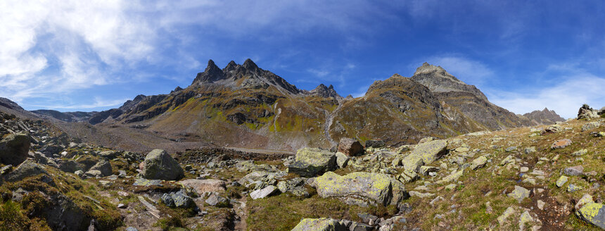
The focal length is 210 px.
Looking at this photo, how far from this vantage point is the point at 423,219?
1499 cm

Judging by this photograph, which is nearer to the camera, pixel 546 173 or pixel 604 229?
pixel 604 229

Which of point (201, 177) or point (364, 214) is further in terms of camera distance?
point (201, 177)

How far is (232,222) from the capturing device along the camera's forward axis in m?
17.7

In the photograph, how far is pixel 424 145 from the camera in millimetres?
30266

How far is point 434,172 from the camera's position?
23.1m

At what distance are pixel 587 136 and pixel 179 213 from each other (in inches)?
1349

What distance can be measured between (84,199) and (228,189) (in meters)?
13.7

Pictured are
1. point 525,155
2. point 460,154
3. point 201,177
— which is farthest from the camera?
point 201,177

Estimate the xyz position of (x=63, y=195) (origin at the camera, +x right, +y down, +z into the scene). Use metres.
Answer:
(-13.91, 4.65, 12.42)

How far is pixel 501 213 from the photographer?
1211 cm

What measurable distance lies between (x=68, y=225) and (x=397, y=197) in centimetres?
2230

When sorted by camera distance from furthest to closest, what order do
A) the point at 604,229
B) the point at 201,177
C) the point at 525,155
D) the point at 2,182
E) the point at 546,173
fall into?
the point at 201,177
the point at 525,155
the point at 546,173
the point at 2,182
the point at 604,229

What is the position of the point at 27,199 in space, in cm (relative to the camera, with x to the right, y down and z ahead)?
(-1414, 432, 1095)

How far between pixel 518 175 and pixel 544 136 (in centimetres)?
1397

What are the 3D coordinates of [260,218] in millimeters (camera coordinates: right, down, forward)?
(-3607, 8882, 18375)

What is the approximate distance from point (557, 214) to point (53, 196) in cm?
2693

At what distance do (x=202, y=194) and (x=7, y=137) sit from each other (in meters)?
16.5

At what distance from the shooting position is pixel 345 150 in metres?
47.3

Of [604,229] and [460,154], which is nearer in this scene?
[604,229]

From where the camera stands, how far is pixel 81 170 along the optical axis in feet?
87.8

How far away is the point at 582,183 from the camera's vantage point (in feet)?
38.1

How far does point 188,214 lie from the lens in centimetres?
1788
